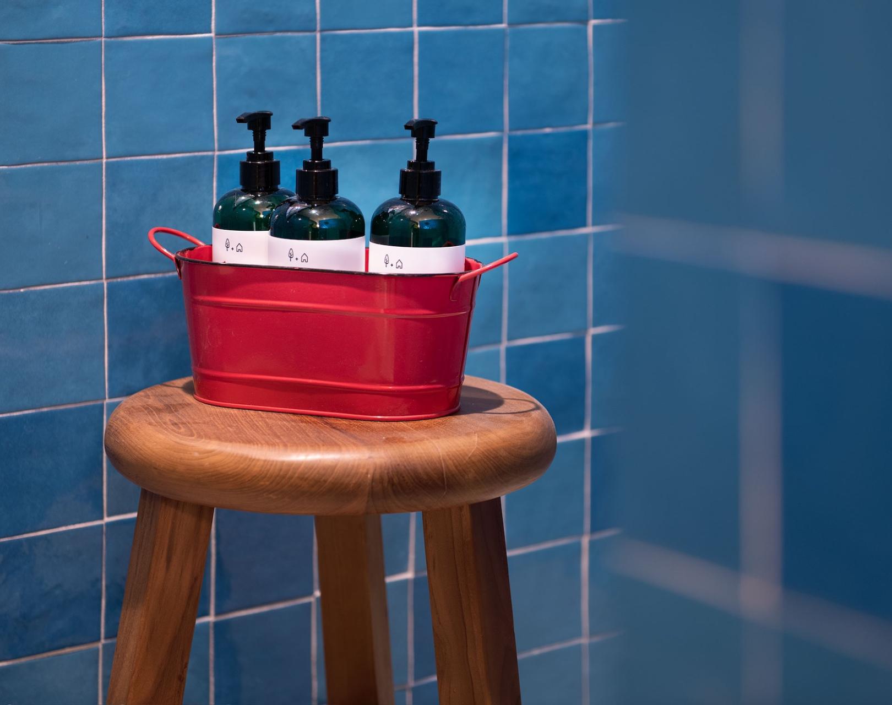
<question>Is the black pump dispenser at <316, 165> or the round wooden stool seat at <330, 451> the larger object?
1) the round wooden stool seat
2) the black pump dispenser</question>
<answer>1</answer>
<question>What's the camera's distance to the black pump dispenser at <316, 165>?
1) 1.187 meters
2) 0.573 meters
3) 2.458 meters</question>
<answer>1</answer>
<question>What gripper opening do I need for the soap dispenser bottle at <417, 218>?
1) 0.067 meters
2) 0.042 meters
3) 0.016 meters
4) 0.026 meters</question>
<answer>1</answer>
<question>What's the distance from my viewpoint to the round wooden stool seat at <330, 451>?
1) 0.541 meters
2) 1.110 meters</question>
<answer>2</answer>
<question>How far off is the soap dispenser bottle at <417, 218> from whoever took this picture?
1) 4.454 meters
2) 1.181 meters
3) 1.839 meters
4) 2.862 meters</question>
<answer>2</answer>
